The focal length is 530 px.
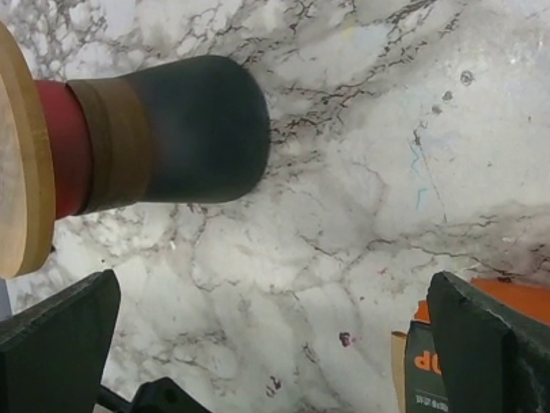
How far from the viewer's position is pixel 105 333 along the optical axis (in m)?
0.140

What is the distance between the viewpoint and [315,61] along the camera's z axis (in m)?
0.276

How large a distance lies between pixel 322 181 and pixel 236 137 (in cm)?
5.3

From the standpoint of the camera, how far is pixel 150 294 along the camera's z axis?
459mm

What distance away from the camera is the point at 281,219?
0.317 meters

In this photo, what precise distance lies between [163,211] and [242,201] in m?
0.099

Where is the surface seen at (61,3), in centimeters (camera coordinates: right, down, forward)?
(-18.9, -18.0, 47.8)

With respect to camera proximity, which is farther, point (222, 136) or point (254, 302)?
point (254, 302)

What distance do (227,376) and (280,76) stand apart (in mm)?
224

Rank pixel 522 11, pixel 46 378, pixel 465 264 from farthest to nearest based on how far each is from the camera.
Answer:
pixel 465 264 → pixel 522 11 → pixel 46 378

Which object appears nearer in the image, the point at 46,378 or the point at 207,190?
the point at 46,378

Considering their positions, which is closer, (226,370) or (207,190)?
(207,190)

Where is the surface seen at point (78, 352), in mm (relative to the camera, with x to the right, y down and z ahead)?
(-45, 34, 123)

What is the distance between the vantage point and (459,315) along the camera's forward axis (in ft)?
0.392

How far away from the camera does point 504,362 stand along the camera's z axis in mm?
94

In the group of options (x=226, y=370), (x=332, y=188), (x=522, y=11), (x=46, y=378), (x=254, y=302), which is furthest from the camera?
(x=226, y=370)

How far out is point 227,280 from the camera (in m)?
0.370

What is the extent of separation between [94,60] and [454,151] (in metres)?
0.337

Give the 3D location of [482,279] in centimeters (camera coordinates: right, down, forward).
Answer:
(9.1, 3.2, 22.8)

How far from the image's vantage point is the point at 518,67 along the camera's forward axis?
0.201 metres

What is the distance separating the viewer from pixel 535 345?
0.088m

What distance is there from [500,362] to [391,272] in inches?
6.67

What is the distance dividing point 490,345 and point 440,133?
0.480ft
